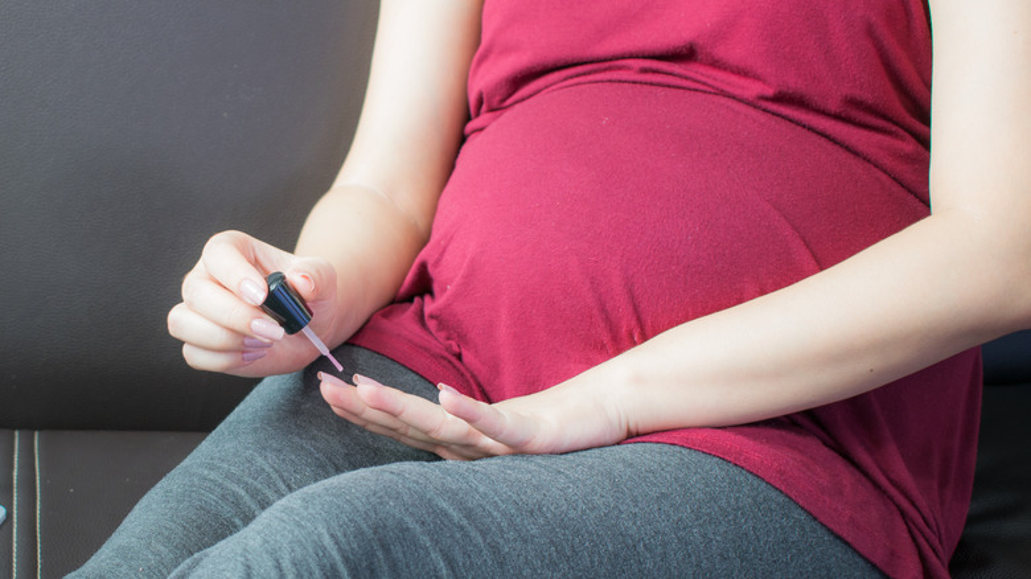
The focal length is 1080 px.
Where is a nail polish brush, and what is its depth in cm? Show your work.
Position in the image: (292, 312)
Edge pixels: (266, 278), (337, 370)
Span in pixels = √((337 − 266)² + (370 − 278)²) = 116 px
True span ≈ 6.2 cm
Depth = focal length × true span / span in pixels = 1080 × 6.2 / 116 = 57.7 cm
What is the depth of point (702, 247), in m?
0.62
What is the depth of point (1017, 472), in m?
0.80
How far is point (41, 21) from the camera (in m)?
0.86
